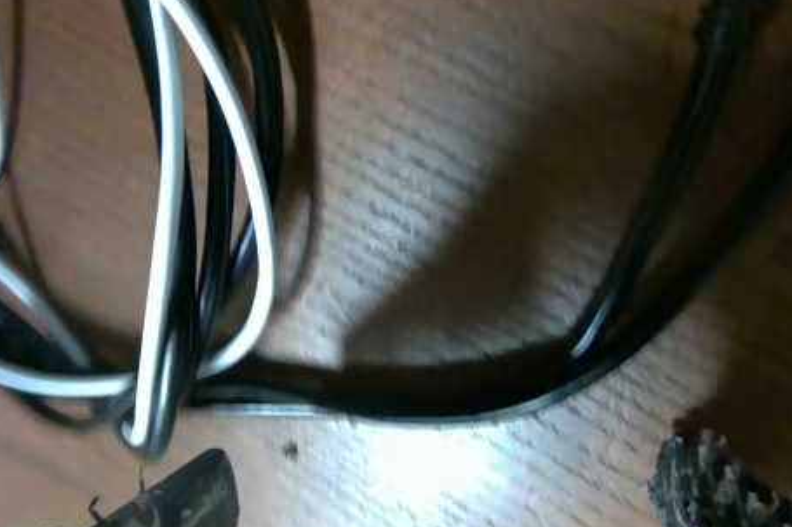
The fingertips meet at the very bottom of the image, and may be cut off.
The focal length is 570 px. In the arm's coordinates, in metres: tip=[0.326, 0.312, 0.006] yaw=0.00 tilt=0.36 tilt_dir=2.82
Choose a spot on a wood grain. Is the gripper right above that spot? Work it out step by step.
Wood grain: at (498, 91)
Where the gripper would land: (462, 453)
Error right in the image ≈ 0.006 m
Error up in the image ≈ 0.066 m
Image right, in the arm's axes = (cos(yaw), sin(yaw)) = (cos(0.00), sin(0.00)) = (1.000, 0.000)
Image up, in the arm's axes = (-sin(yaw), cos(yaw)) = (0.000, 1.000)
Move = error right · image right + error up · image up = 0.006 · (1.000, 0.000) + 0.066 · (0.000, 1.000) = (0.006, 0.066) m
Goal = tip + move = (0.326, 0.312) + (0.006, 0.066) = (0.332, 0.378) m
Length of the move = √(0.006² + 0.066²) = 0.066 m
Lined up (within 0.02 m)? 0.066 ≥ 0.02, so no
